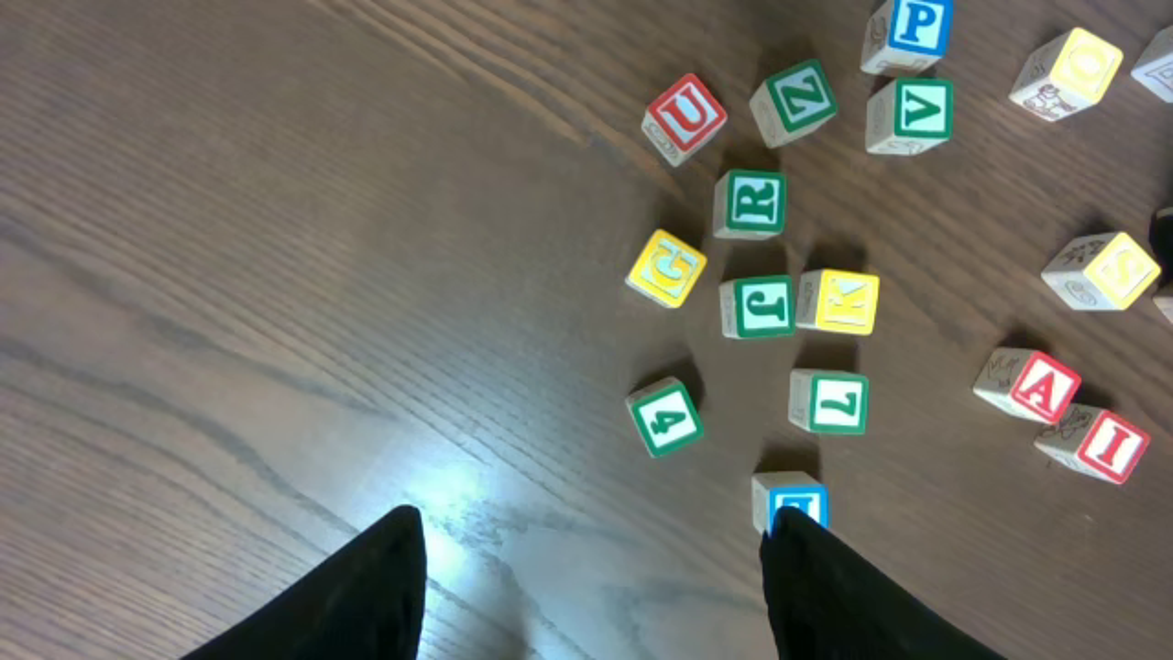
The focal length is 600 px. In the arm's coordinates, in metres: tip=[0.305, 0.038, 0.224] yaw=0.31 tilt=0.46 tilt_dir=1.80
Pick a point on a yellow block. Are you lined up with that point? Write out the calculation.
Yellow block: pixel (1089, 61)
Going straight down, the gripper lands at: (571, 391)
Offset right in the image ≈ 0.259 m
Offset up in the image ≈ 0.173 m
Image right, in the arm's axes = (cos(yaw), sin(yaw)) = (cos(0.31), sin(0.31)) = (0.952, 0.305)
Image up, in the arm's axes = (-sin(yaw), cos(yaw)) = (-0.305, 0.952)
Move = offset right × image right + offset up × image up = 0.259 × (0.952, 0.305) + 0.173 × (-0.305, 0.952) = (0.194, 0.244) m
New position = tip + move = (0.305, 0.038) + (0.194, 0.244) = (0.499, 0.282) m
Length of the move = √(0.194² + 0.244²) = 0.312 m
Lined up (within 0.02 m)? 0.312 ≥ 0.02, so no
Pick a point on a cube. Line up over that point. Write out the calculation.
Cube: pixel (1096, 446)
Going straight down, the gripper lands at: (571, 391)
Offset right in the image ≈ 0.271 m
Offset up in the image ≈ -0.023 m
Image right, in the arm's axes = (cos(yaw), sin(yaw)) = (cos(0.31), sin(0.31)) = (0.952, 0.305)
Image up, in the arm's axes = (-sin(yaw), cos(yaw)) = (-0.305, 0.952)
Move = offset right × image right + offset up × image up = 0.271 × (0.952, 0.305) + (-0.023) × (-0.305, 0.952) = (0.265, 0.061) m
New position = tip + move = (0.305, 0.038) + (0.265, 0.061) = (0.570, 0.099) m
Length of the move = √(0.265² + 0.061²) = 0.272 m
Lined up before moving (within 0.02 m)? 0.272 ≥ 0.02, so no
